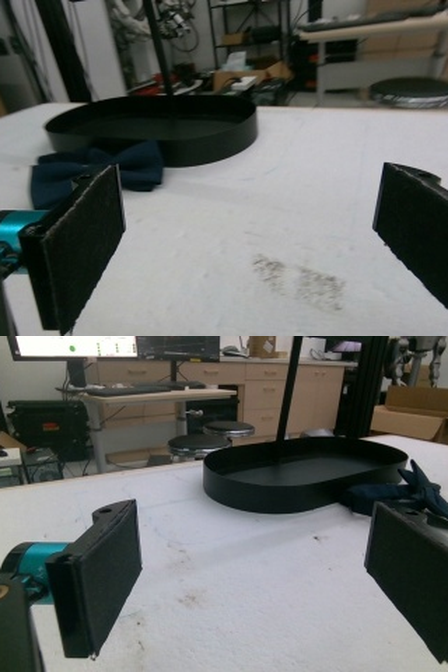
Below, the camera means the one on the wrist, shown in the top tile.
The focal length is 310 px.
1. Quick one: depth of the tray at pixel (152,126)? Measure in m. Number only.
0.430
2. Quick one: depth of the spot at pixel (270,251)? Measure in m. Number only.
0.187
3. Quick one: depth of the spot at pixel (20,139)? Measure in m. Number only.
0.457
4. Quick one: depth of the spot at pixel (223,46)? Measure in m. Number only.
3.134
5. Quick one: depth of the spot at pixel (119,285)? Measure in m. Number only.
0.176
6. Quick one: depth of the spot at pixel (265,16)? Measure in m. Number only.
3.087
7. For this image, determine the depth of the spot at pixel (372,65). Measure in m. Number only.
1.719
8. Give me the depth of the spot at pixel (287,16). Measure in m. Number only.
2.880
